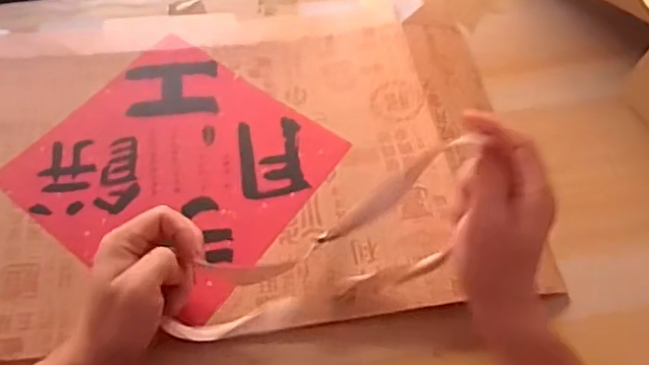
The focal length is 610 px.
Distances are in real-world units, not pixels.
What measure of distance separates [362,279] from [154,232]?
0.173 m

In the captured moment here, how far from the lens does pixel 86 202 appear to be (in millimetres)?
532

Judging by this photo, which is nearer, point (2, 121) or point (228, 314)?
point (228, 314)

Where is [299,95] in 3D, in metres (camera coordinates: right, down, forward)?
(-0.026, -0.088, 0.611)

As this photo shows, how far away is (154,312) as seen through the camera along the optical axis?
42.4 cm

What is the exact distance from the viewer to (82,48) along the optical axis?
606 mm

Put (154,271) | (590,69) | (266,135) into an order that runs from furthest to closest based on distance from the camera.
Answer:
1. (590,69)
2. (266,135)
3. (154,271)

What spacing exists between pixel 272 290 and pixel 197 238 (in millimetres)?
84

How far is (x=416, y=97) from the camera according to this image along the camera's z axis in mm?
605

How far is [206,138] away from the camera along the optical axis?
1.891ft

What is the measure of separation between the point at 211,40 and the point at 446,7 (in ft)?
0.897

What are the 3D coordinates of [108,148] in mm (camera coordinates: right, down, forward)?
(-205, -32, 560)

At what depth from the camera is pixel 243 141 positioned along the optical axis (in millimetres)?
580

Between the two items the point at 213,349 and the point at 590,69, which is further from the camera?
the point at 590,69

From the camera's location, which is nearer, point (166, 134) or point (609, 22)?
point (166, 134)

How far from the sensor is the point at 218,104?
0.599 meters

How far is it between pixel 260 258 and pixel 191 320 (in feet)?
0.253

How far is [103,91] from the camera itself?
23.26 inches

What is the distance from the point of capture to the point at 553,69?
2.192 ft

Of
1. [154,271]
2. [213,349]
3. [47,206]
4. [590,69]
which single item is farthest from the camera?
[590,69]

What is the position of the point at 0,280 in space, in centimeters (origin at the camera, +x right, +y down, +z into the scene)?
(-26.5, 8.1, 48.2)

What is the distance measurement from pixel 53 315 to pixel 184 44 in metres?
0.302

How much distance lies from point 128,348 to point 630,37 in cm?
58.2
